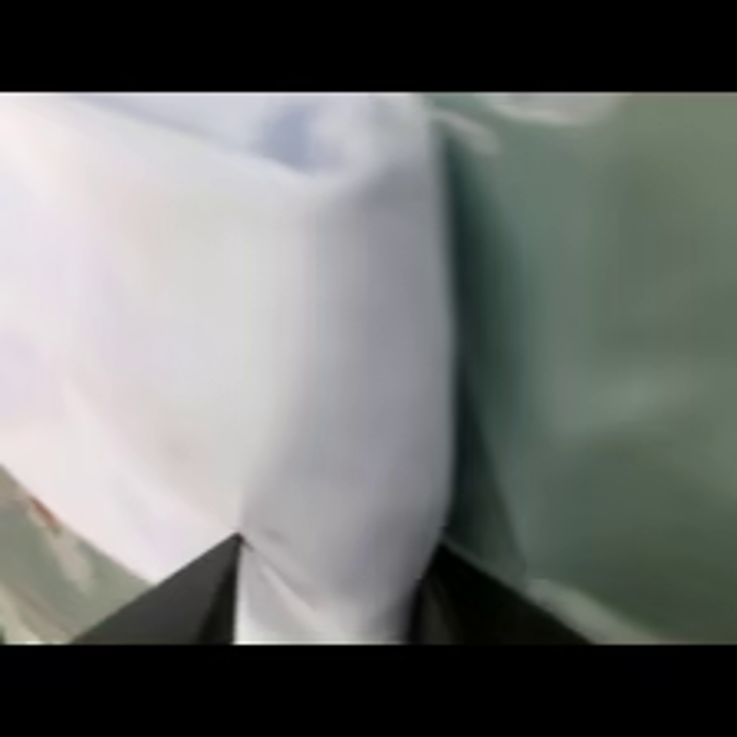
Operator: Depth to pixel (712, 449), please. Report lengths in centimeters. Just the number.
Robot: 10.7
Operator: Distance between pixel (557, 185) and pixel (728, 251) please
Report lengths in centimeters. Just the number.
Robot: 2.5
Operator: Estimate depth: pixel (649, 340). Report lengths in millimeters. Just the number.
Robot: 107
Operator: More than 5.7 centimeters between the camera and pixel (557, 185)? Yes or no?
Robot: yes
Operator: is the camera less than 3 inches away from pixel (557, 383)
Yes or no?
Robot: no
